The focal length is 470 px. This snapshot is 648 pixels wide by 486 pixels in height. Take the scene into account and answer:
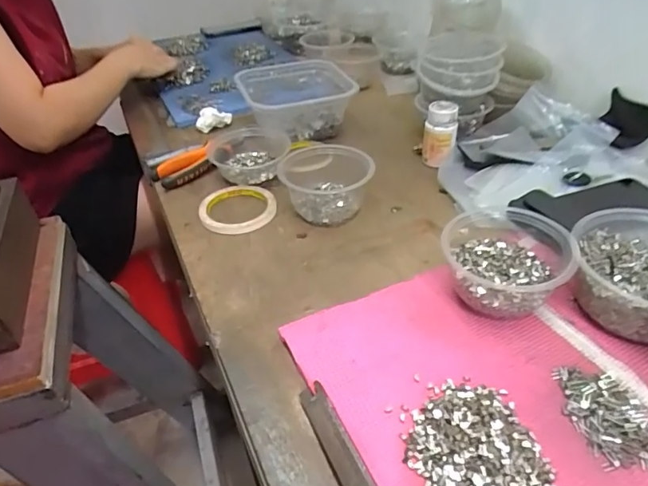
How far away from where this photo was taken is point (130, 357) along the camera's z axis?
855 mm

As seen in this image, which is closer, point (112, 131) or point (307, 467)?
point (307, 467)

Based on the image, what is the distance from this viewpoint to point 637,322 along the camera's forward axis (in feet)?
1.251

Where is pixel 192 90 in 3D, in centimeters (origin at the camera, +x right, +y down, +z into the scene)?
(-24.9, -28.9, 89.2)

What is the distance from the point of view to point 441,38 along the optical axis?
0.703 m

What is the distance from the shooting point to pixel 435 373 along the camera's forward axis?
390 millimetres

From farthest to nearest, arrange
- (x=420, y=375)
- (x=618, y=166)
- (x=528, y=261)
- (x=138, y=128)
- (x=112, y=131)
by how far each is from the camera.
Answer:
1. (x=112, y=131)
2. (x=138, y=128)
3. (x=618, y=166)
4. (x=528, y=261)
5. (x=420, y=375)

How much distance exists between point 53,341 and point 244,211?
0.857ft

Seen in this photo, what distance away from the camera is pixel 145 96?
0.906 m

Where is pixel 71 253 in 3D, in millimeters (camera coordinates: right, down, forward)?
(-366, 15, 679)

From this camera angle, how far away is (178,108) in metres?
0.845

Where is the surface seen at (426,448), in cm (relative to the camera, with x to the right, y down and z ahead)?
(7.4, 14.9, 33.8)

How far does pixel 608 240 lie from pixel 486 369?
0.574 feet

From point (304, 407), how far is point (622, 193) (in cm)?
47.1

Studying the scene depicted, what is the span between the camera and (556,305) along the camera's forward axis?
0.438 m

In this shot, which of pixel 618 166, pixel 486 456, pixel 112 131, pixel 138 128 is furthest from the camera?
pixel 112 131

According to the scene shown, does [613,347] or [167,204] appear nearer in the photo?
[613,347]

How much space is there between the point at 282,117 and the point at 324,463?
54.4cm

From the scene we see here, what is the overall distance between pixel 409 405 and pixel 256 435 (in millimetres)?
124

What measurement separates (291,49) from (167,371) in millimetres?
732

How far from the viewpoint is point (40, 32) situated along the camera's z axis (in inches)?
34.47

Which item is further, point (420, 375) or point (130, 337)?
point (130, 337)

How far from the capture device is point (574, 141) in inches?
25.17
